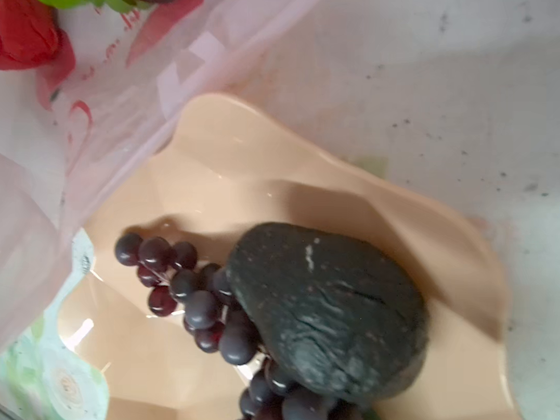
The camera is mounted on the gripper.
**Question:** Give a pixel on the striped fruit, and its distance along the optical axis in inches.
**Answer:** I can't spot any striped fruit.

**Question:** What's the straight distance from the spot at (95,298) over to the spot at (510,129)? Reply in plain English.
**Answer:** Somewhere around 9.0 inches.

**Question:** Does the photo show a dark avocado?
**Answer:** Yes.

